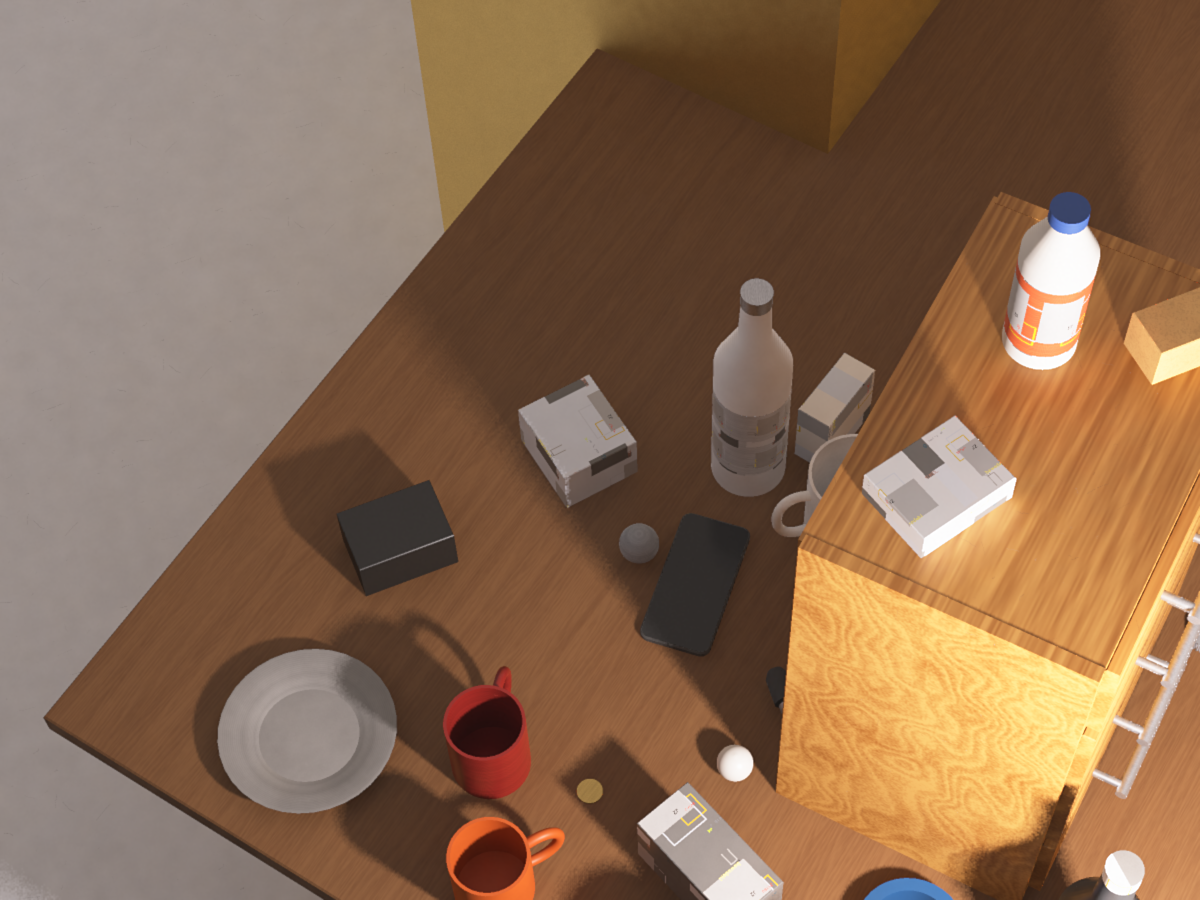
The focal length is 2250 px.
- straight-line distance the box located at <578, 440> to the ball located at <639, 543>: 0.12 meters.
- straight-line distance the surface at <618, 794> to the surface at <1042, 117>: 0.95 meters.
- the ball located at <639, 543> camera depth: 2.21 meters.
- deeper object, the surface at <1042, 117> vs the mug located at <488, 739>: The surface at <1042, 117>.
